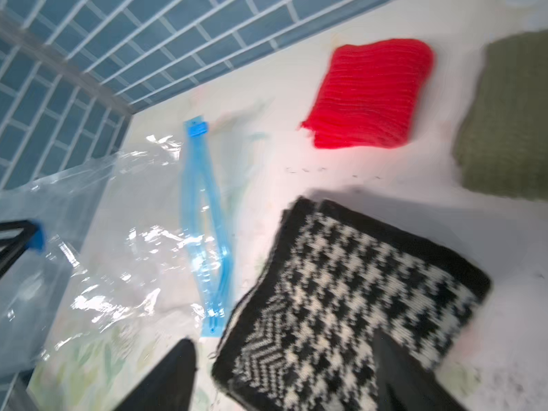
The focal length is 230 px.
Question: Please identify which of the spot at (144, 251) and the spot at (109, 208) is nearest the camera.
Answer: spot at (144, 251)

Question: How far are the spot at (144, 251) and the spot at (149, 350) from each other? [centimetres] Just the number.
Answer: 17.4

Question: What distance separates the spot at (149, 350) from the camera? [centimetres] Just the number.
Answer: 37.1

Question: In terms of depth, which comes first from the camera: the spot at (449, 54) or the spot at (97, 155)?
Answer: spot at (449, 54)

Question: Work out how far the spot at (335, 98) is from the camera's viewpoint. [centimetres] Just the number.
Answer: 27.4

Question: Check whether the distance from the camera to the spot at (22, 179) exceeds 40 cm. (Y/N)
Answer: Y

